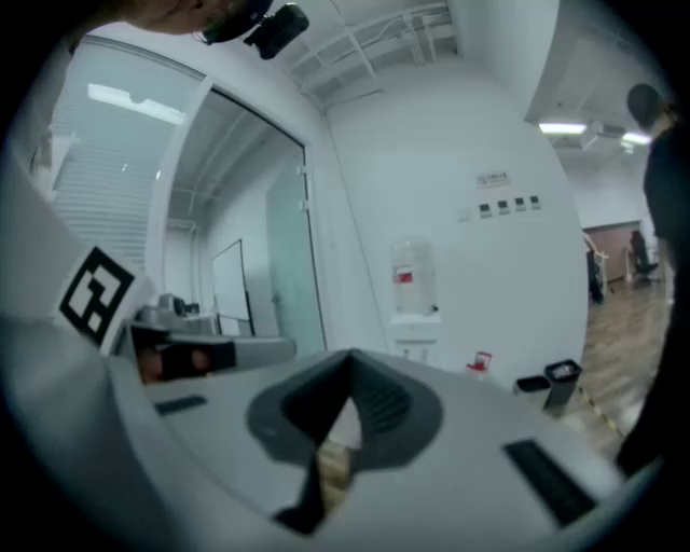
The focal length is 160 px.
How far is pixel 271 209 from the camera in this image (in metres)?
1.61

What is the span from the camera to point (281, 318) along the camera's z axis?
152.6 cm

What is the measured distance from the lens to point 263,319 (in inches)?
70.43

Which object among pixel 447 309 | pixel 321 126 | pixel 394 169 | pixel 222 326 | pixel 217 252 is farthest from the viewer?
pixel 217 252

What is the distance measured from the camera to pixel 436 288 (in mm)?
877

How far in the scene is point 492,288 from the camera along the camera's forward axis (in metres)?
0.80

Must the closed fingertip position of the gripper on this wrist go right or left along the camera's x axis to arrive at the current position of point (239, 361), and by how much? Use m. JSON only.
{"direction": "left", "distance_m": 0.068}

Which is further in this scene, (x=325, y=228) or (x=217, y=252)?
(x=217, y=252)

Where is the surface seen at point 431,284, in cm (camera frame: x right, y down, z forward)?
(46.6, 6.3, 83.4)

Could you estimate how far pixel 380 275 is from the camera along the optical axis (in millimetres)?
1155

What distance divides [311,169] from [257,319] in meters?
1.80

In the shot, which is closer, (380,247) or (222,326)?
(380,247)

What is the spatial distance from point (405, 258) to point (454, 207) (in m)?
0.51

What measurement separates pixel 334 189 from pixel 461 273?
1188 millimetres

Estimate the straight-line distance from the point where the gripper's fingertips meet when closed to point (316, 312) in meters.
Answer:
1.03

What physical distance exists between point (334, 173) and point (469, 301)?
1460mm

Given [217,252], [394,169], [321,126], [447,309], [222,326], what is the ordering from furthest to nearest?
[217,252] → [222,326] → [321,126] → [394,169] → [447,309]

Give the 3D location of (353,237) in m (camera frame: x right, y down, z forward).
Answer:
(0.046, -0.274, 1.253)

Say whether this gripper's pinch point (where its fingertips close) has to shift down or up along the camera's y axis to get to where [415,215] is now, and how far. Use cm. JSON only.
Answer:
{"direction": "up", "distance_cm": 44.6}

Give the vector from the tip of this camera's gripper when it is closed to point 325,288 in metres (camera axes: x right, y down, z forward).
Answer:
(-0.148, 0.057, 1.015)

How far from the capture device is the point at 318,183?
1.20 meters

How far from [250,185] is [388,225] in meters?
2.16

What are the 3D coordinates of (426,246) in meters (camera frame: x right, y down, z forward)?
(0.432, -0.144, 0.829)

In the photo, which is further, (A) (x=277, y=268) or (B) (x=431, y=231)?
(A) (x=277, y=268)

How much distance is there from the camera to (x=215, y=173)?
210.5 centimetres

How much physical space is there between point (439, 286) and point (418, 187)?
0.69m

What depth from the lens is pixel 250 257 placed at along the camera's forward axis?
1.95 m
